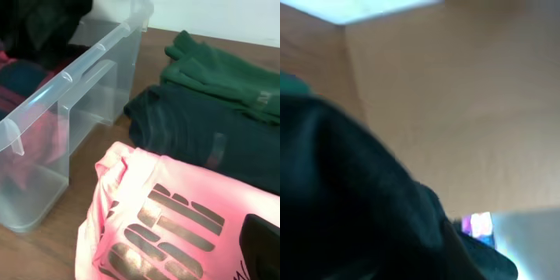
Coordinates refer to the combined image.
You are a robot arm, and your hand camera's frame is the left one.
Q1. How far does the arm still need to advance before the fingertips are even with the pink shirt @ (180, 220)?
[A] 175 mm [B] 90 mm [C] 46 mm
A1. [B] 90 mm

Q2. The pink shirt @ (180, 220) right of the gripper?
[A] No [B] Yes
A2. [B] Yes

